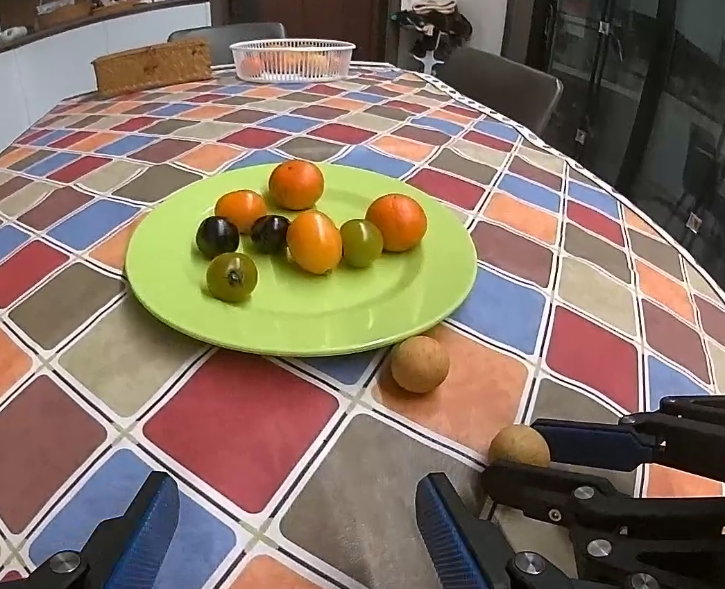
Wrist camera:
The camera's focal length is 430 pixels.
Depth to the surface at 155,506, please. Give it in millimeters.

88

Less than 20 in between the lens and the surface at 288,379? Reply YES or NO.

YES

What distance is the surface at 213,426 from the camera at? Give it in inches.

6.7

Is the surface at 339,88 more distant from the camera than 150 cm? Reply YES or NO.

NO

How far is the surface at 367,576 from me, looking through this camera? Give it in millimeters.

129

